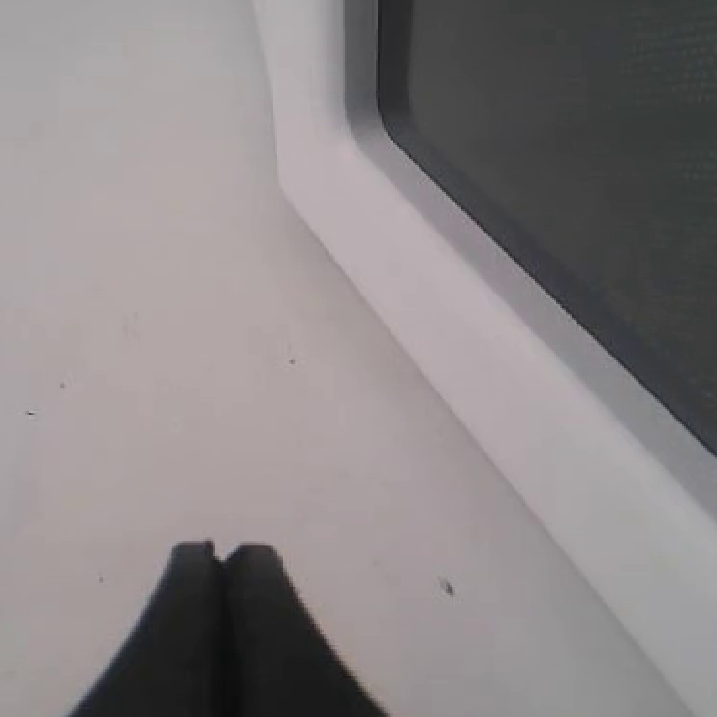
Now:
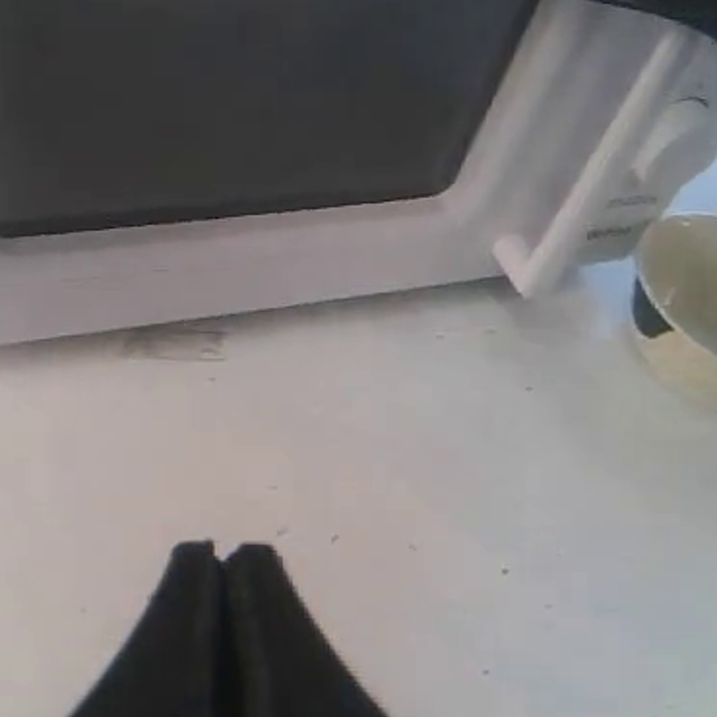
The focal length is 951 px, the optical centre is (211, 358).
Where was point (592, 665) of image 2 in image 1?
out of view
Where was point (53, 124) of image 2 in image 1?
out of view
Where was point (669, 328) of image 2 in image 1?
out of view
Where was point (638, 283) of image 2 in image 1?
out of view
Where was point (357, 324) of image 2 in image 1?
out of view
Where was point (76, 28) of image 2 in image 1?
out of view
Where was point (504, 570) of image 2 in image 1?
out of view
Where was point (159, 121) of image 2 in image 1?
out of view
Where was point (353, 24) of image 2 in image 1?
out of view
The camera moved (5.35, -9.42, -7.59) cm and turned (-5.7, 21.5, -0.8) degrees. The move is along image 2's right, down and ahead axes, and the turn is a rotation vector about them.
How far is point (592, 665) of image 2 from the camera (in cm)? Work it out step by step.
Same point in image 1: out of view, so can't triangulate
Depth ≈ 40.8 cm
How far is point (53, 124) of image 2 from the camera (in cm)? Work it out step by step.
Same point in image 1: out of view, so can't triangulate
Depth ≈ 35.7 cm
